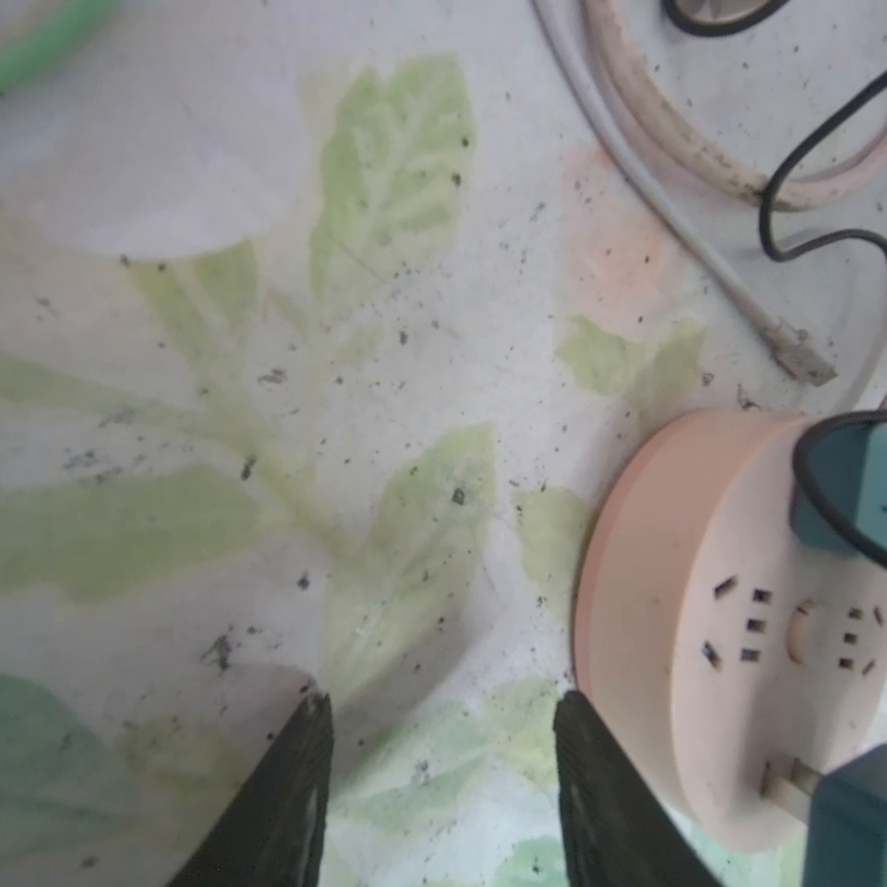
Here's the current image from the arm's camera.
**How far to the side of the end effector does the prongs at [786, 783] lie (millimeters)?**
My estimate is 79 millimeters right.

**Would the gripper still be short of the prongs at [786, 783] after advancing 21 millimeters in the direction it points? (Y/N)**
N.

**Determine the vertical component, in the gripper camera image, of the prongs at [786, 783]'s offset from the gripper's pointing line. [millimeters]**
Looks like 32 millimeters down.

